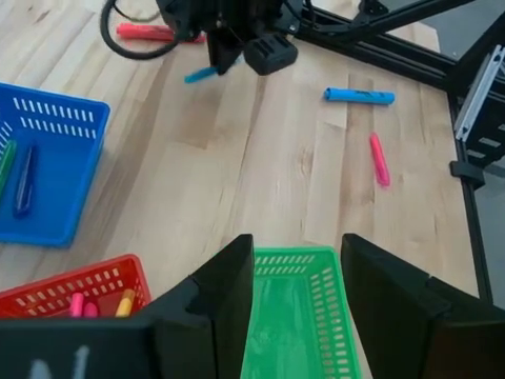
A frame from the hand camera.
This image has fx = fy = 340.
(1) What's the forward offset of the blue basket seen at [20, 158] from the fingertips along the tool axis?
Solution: 24.7cm.
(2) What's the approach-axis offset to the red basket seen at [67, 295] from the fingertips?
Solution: 14.3cm.
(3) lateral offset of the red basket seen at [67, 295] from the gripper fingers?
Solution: 18.2cm left.
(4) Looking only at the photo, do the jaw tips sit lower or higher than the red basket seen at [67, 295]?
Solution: Higher.
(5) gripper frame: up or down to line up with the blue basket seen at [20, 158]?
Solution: Down.
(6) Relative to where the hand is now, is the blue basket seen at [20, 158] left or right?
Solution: Left.
